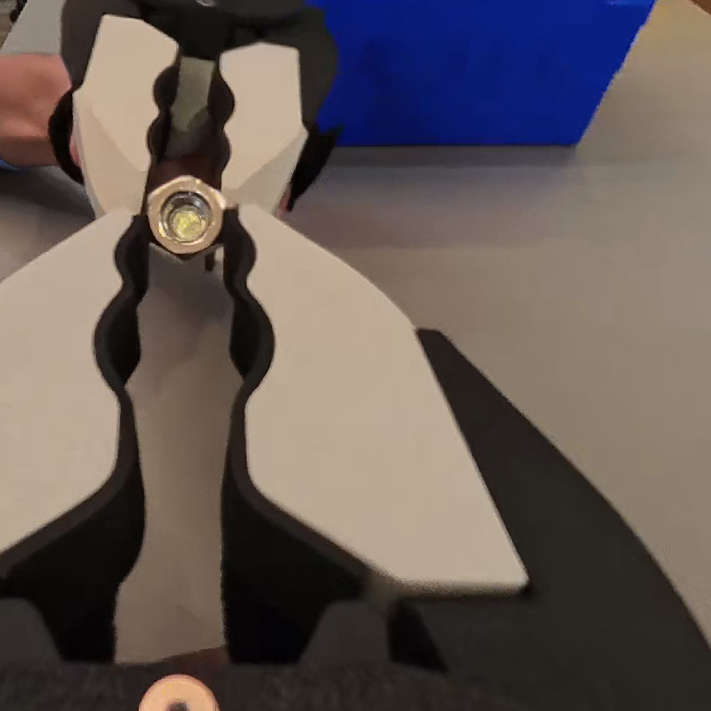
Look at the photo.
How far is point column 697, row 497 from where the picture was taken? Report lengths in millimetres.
Looks like 284 millimetres.
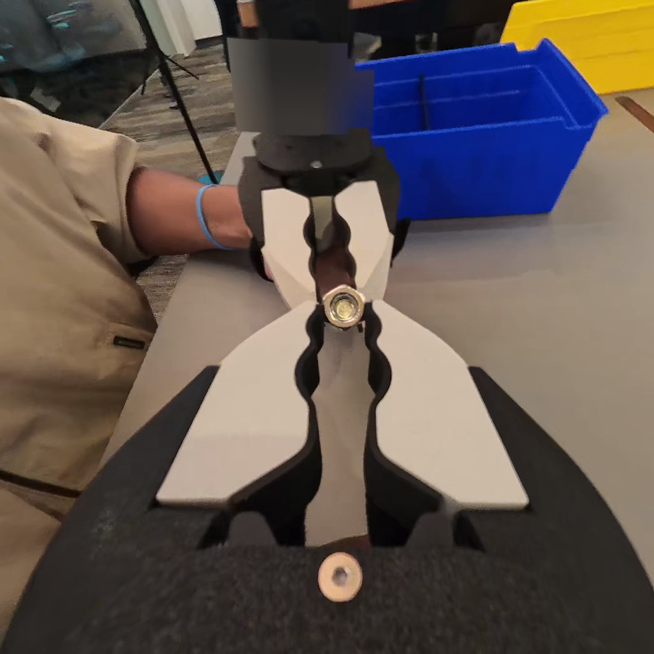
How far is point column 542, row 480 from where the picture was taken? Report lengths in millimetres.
Looks like 64 millimetres.
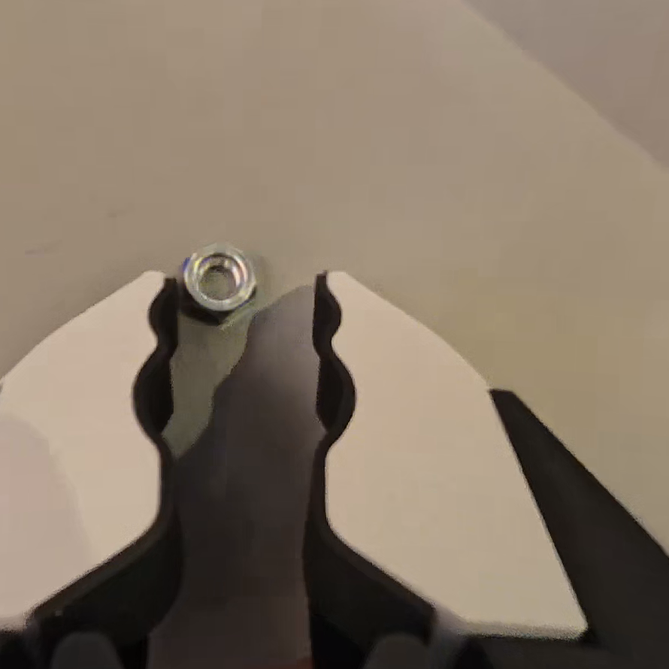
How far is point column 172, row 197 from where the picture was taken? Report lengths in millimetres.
Looks like 146 millimetres.
